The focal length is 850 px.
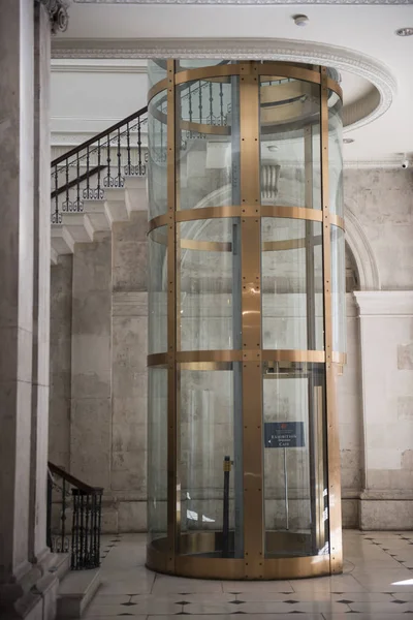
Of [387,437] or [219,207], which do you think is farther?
[387,437]

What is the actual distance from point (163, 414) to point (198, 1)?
14.6ft

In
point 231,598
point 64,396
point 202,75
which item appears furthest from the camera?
point 64,396

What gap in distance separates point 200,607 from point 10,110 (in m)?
4.74

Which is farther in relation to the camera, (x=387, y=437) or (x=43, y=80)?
(x=387, y=437)

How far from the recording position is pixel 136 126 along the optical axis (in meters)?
14.0

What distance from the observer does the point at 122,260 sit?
14.0 meters

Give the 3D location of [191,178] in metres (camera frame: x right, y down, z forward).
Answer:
(-0.17, -1.52, 9.82)

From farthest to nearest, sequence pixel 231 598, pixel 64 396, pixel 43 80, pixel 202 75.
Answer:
pixel 64 396, pixel 202 75, pixel 231 598, pixel 43 80

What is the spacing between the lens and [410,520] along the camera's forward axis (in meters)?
13.3

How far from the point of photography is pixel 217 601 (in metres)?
8.11

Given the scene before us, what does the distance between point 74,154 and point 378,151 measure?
4975 millimetres

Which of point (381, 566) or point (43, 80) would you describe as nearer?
point (43, 80)

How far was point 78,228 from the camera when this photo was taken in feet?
43.2

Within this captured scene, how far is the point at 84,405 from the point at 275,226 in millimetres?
5330

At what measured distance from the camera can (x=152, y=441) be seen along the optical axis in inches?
390

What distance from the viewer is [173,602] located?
8039 millimetres

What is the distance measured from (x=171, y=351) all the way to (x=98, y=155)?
15.1ft

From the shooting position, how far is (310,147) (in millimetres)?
9945

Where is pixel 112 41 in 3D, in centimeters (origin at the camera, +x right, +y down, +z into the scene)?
(-97, -276, 877)

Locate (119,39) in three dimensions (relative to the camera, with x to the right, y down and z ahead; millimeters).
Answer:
(-898, -2779, 8766)

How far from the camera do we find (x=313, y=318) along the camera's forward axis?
966 cm

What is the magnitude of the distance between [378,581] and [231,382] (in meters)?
2.62
